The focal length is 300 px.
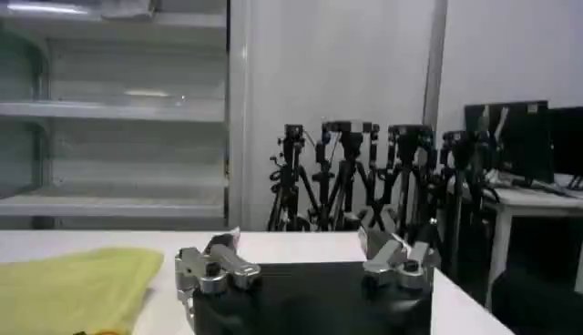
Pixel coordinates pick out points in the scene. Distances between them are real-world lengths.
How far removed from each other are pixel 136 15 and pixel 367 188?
1.17 meters

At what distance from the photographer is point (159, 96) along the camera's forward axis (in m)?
1.48

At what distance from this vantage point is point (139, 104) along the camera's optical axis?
1.48m

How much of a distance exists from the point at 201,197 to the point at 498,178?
159.4 centimetres

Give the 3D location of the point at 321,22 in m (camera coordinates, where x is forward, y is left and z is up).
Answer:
(1.667, -0.144, 0.838)

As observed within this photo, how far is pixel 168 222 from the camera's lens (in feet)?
4.84

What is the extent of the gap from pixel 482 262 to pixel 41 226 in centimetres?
206.0

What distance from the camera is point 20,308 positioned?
1.318ft

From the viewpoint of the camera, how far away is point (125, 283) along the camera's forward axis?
457mm

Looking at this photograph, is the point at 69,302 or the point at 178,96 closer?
the point at 69,302

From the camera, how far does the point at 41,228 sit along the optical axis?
1418mm

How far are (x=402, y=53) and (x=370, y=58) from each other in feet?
0.64

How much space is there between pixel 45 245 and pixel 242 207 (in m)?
1.08

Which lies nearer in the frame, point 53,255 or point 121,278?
point 121,278

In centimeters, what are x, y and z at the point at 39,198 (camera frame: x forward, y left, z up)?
(119.3, 102.2, -10.2)

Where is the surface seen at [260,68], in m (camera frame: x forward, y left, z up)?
(1.656, 0.187, 0.575)

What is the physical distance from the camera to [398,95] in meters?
1.77

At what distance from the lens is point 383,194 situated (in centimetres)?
151.1

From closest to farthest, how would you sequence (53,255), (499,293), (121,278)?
(121,278) < (53,255) < (499,293)

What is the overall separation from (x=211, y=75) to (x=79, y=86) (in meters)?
0.63

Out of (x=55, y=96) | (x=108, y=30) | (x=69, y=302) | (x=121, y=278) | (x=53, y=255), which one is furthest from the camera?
(x=55, y=96)

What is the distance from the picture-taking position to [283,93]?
5.528ft

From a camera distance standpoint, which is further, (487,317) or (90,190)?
(90,190)
